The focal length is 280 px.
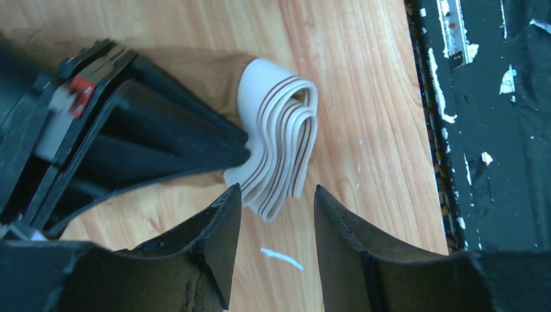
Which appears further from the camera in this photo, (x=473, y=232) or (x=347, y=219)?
(x=473, y=232)

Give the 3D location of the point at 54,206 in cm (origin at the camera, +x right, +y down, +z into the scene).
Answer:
(-11.6, 2.4, 14.2)

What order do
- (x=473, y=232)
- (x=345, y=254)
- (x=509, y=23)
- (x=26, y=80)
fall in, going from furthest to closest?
(x=473, y=232)
(x=509, y=23)
(x=26, y=80)
(x=345, y=254)

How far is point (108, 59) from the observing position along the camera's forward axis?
14.2 centimetres

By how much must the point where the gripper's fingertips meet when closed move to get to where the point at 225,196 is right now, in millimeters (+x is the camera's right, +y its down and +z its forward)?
(-23, -1, -26)

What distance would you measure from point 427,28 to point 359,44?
0.038m

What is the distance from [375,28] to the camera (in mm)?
164

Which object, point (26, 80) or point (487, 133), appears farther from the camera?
point (487, 133)

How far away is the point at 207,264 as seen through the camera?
75 mm

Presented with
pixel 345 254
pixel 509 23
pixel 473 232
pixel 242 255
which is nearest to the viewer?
pixel 345 254

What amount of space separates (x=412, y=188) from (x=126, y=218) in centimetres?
21.5

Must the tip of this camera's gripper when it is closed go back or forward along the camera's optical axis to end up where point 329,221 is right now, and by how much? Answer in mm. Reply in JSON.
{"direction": "back", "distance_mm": 48}

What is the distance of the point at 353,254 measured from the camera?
0.235 feet

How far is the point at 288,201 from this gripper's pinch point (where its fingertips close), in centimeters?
4.8

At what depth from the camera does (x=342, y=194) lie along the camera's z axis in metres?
0.187

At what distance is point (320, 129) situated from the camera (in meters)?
0.182

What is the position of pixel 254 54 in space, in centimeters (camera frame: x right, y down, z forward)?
(-1.7, -6.7, 18.0)

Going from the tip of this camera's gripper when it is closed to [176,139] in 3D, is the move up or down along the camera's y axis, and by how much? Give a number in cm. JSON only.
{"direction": "up", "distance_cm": 2.8}

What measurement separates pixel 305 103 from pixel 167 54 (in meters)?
0.101

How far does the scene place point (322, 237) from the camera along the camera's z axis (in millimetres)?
116

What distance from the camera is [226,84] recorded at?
0.577 ft

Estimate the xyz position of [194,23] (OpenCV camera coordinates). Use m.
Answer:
(-0.057, -0.089, 0.184)

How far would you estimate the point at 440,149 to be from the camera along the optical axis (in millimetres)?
171

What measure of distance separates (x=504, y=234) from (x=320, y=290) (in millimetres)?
124

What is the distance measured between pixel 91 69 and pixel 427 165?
188 mm

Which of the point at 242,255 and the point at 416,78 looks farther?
the point at 242,255

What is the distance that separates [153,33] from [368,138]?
161mm
